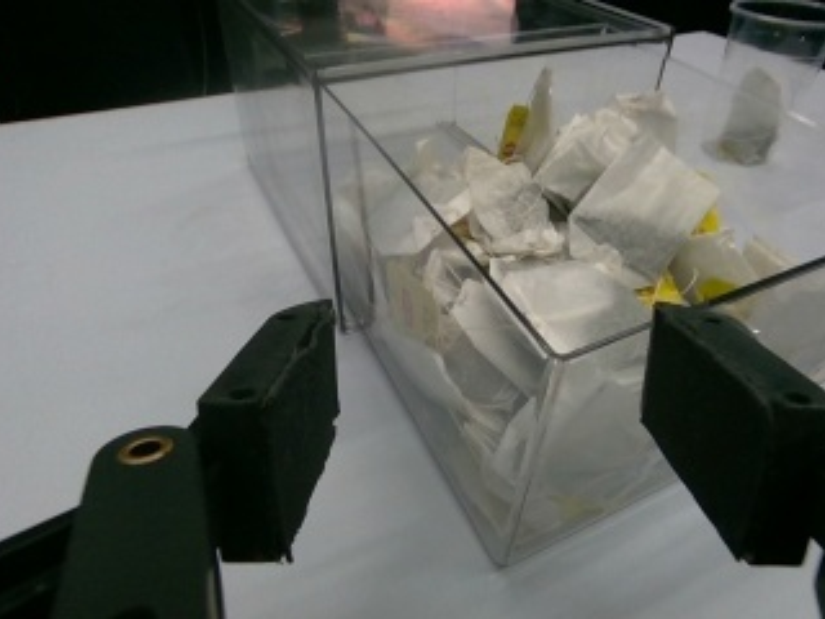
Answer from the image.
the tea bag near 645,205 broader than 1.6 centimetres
Yes.
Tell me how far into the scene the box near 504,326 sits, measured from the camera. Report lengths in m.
0.117 metres.
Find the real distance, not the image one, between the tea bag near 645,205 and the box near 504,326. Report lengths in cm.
11.6 centimetres.
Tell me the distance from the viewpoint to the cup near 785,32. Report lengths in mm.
335 millimetres.
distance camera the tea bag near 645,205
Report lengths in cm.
20.6 centimetres.
